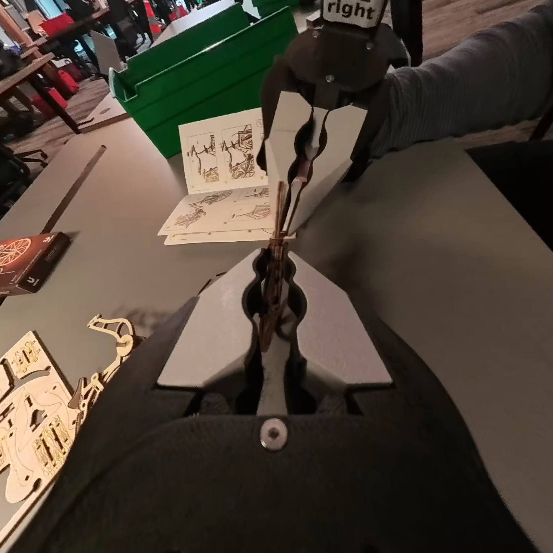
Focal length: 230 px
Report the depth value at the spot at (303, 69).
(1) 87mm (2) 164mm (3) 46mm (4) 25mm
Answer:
(2) 164mm
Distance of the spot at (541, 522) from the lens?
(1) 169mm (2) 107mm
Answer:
(2) 107mm
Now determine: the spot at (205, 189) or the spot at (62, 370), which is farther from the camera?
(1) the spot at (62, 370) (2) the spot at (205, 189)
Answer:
(2) the spot at (205, 189)
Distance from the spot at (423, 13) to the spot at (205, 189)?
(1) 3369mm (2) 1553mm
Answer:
(1) 3369mm
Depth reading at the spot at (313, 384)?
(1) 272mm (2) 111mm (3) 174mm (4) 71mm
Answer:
(4) 71mm
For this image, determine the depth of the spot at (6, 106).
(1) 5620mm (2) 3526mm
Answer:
(2) 3526mm
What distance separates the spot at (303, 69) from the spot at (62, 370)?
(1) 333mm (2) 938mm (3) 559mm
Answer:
(1) 333mm
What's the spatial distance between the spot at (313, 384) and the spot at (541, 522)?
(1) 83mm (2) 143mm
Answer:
(2) 143mm
